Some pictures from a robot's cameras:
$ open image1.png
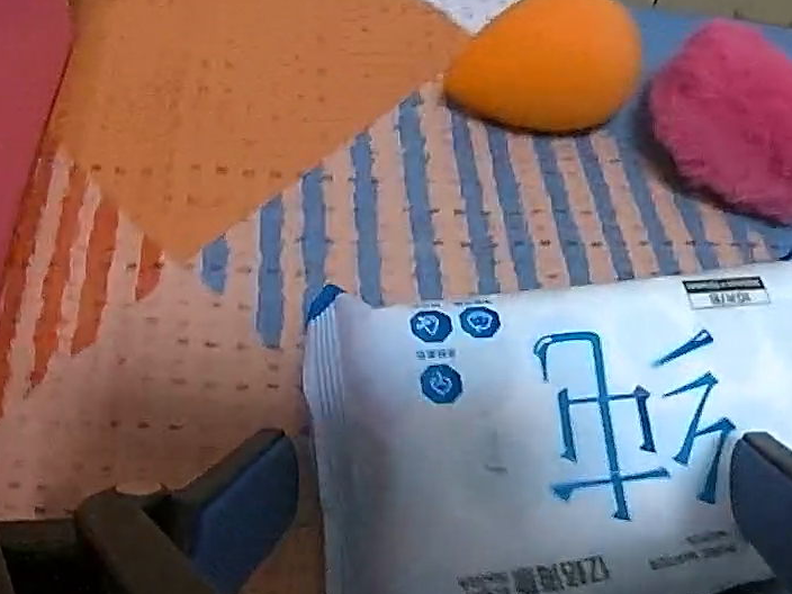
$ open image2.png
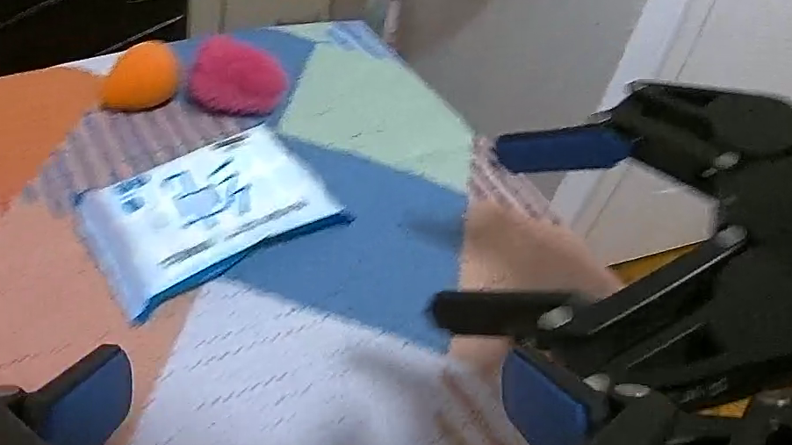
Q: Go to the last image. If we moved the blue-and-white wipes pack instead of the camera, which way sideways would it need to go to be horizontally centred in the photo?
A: right
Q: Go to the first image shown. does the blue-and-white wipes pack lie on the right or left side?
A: right
